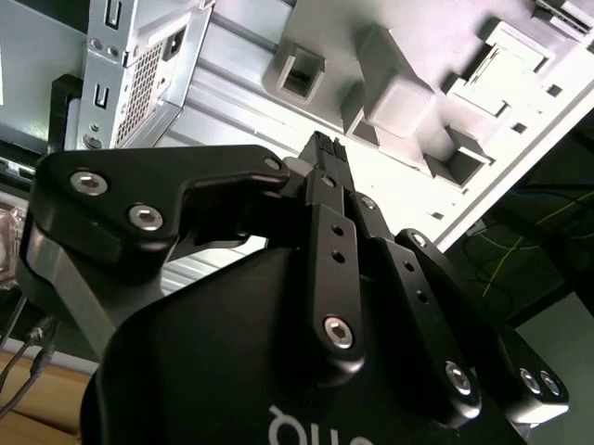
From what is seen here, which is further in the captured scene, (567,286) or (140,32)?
(567,286)

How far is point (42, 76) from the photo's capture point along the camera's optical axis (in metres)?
0.178

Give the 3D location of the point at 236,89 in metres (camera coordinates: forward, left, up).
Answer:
(0.336, 0.054, 0.121)

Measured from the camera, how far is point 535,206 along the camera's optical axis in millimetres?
1377

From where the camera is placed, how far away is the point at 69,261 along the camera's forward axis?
7.3cm

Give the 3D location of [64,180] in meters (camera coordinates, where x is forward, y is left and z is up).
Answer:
(0.072, 0.046, 0.008)

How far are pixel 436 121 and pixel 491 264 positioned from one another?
1.451m

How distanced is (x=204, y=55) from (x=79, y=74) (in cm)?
16.3

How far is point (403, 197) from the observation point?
403 mm

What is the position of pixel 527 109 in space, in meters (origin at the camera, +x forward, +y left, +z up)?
(0.335, -0.214, 0.103)

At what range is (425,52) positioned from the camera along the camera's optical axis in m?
0.303

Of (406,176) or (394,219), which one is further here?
(394,219)

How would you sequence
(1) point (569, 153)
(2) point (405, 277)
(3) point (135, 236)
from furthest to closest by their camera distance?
(1) point (569, 153) > (2) point (405, 277) > (3) point (135, 236)

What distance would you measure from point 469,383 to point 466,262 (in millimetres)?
1668

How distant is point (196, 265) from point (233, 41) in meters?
0.282

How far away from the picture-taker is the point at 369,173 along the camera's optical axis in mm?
387

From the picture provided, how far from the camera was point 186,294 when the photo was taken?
7.0 centimetres

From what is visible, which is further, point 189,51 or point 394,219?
point 394,219

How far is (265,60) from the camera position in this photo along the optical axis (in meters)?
0.319

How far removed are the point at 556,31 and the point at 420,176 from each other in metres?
0.161

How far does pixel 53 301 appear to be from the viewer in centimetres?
8.5

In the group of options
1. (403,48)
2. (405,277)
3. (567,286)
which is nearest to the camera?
(405,277)

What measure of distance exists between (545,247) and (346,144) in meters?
1.393
